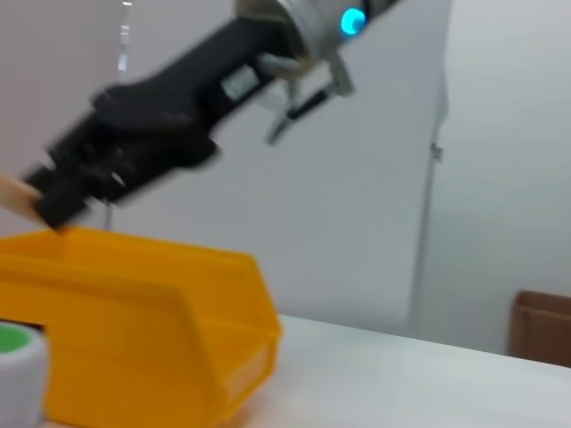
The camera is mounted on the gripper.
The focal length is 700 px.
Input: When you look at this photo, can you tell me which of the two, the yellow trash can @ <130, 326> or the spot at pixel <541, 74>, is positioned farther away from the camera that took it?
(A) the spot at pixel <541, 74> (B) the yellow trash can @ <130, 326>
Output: A
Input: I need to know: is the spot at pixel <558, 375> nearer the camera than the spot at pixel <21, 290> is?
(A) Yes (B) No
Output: B
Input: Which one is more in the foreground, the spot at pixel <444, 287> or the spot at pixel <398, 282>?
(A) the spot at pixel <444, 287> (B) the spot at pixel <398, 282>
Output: B
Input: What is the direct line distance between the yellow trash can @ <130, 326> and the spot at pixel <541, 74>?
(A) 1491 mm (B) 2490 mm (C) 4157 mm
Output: B
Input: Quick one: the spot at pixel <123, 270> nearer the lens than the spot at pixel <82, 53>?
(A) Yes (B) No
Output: A
